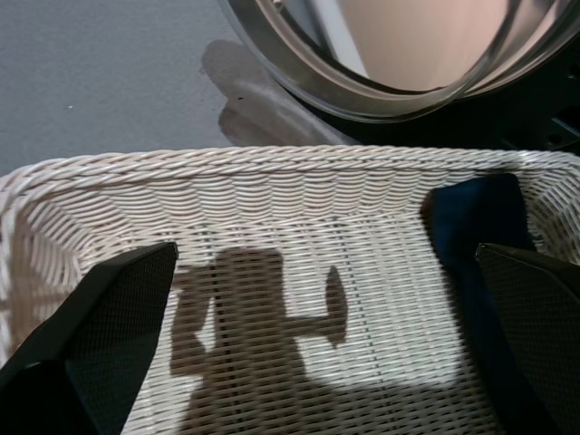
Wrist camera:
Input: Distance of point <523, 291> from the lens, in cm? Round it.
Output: 9
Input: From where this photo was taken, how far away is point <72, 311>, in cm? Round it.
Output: 7
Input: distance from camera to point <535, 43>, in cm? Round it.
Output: 22
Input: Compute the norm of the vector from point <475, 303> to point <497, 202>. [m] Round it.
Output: 0.08
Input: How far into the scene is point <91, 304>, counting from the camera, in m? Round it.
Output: 0.07
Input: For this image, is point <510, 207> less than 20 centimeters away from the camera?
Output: No.
